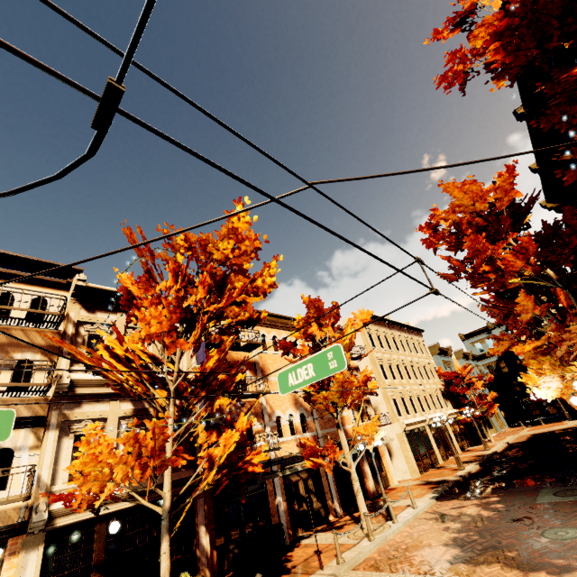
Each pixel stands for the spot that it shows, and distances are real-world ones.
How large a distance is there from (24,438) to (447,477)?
870 inches

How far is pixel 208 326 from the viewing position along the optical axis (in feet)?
33.2

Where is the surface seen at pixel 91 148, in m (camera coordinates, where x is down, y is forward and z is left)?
(-0.72, 1.48, 1.01)

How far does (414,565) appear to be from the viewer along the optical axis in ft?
27.8

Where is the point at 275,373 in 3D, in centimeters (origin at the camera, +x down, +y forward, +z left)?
(526, 1781, 81)

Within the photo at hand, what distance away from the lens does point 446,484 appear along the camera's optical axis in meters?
16.7

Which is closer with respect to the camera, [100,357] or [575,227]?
[100,357]

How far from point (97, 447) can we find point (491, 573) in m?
10.5

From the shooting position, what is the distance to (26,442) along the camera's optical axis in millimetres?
9148

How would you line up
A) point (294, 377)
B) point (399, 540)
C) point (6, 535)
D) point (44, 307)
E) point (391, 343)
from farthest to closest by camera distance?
point (391, 343) > point (44, 307) > point (399, 540) > point (6, 535) > point (294, 377)

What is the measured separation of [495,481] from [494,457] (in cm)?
892

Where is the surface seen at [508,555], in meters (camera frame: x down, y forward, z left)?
(7.17, 7.74, -5.89)

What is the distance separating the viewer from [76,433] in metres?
9.91

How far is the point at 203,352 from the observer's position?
45.5 feet

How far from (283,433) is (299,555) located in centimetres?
549

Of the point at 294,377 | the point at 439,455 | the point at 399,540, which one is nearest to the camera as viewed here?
the point at 294,377

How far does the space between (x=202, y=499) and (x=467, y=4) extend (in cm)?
1681

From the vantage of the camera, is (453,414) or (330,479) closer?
(330,479)

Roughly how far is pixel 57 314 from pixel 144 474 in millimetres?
6718

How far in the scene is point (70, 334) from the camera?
11117mm

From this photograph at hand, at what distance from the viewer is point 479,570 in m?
7.39

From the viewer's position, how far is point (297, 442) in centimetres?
1636
